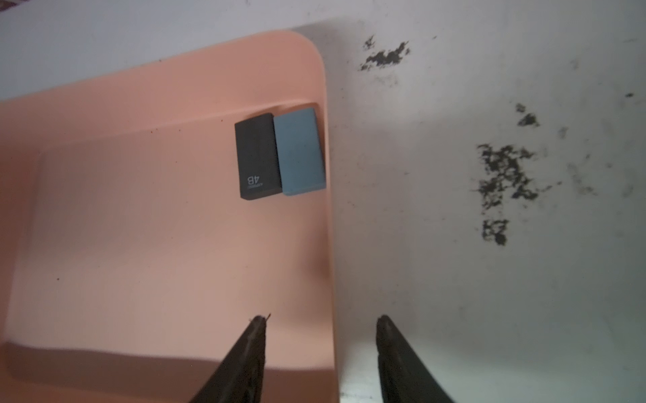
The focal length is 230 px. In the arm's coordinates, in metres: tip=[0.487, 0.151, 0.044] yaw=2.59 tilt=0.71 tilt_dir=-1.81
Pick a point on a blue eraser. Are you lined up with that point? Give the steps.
Blue eraser: at (294, 125)
Going straight down, the gripper lands at: (334, 313)
Offset right in the image ≈ -0.019 m
Offset up in the image ≈ 0.096 m
Image right, in the arm's axes = (cos(yaw), sin(yaw)) = (cos(2.59), sin(2.59)) = (-0.852, 0.524)
Image up, in the arm's axes = (-sin(yaw), cos(yaw)) = (-0.524, -0.852)
Move = offset right * image right + offset up * image up = -0.019 * (-0.852, 0.524) + 0.096 * (-0.524, -0.852) = (-0.034, -0.092) m
Target = tip + move = (0.487, 0.151) + (-0.034, -0.092) = (0.453, 0.059) m
Length of the move = sqrt((-0.034)^2 + (-0.092)^2) = 0.098 m
Lined up (within 0.02 m)? 0.098 >= 0.02, so no
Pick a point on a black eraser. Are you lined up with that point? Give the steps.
Black eraser: at (259, 170)
Going straight down, the gripper lands at: (334, 313)
Offset right in the image ≈ -0.040 m
Offset up in the image ≈ 0.072 m
Image right, in the arm's axes = (cos(yaw), sin(yaw)) = (cos(2.59), sin(2.59)) = (-0.852, 0.524)
Image up, in the arm's axes = (-sin(yaw), cos(yaw)) = (-0.524, -0.852)
Move = offset right * image right + offset up * image up = -0.040 * (-0.852, 0.524) + 0.072 * (-0.524, -0.852) = (-0.004, -0.082) m
Target = tip + move = (0.487, 0.151) + (-0.004, -0.082) = (0.483, 0.069) m
Length of the move = sqrt((-0.004)^2 + (-0.082)^2) = 0.082 m
Lined up (within 0.02 m)? 0.082 >= 0.02, so no
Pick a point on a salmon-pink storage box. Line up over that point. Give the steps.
Salmon-pink storage box: at (144, 263)
Going straight down, the gripper lands at: (334, 313)
Offset right in the image ≈ -0.126 m
Offset up in the image ≈ 0.021 m
Image right, in the arm's axes = (cos(yaw), sin(yaw)) = (cos(2.59), sin(2.59)) = (-0.852, 0.524)
Image up, in the arm's axes = (-sin(yaw), cos(yaw)) = (-0.524, -0.852)
Move = offset right * image right + offset up * image up = -0.126 * (-0.852, 0.524) + 0.021 * (-0.524, -0.852) = (0.096, -0.084) m
Target = tip + move = (0.487, 0.151) + (0.096, -0.084) = (0.583, 0.067) m
Length of the move = sqrt(0.096^2 + (-0.084)^2) = 0.128 m
Already lined up (within 0.02 m)? 0.128 >= 0.02, so no
